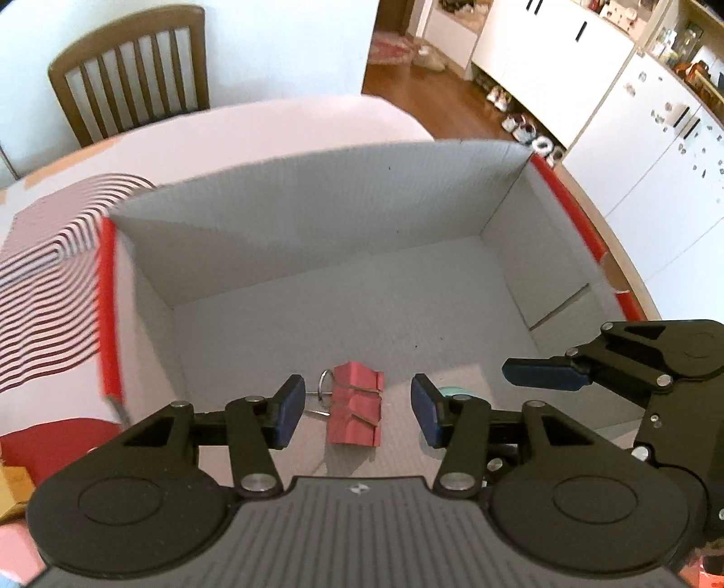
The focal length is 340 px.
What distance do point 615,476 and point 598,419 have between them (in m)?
0.203

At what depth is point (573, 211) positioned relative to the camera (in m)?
0.191

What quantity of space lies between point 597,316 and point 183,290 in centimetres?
28.6

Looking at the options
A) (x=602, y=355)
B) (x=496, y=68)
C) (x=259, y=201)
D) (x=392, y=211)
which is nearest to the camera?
(x=602, y=355)

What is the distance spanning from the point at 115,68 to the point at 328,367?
1.025 m

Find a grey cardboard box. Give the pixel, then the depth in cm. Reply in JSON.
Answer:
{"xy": [316, 217], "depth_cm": 20.7}

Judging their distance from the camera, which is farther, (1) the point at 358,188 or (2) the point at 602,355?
(1) the point at 358,188

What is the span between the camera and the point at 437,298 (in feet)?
0.872

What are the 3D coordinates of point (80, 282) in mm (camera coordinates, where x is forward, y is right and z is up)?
(217, -237, 17)

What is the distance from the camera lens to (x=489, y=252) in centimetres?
29.3

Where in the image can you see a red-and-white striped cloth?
[49,289]

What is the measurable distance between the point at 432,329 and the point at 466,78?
2533 millimetres

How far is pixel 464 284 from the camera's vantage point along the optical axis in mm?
275

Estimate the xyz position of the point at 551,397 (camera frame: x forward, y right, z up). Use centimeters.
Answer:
(23.9, 15.9, -7.9)

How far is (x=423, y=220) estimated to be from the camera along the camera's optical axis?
25.1cm

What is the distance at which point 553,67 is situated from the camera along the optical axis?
131.1cm

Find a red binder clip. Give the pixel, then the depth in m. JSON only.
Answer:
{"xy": [355, 414], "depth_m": 0.193}

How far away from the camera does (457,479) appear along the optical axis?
0.061 m

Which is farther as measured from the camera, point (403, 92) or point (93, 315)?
point (403, 92)

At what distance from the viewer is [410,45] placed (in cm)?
208.9
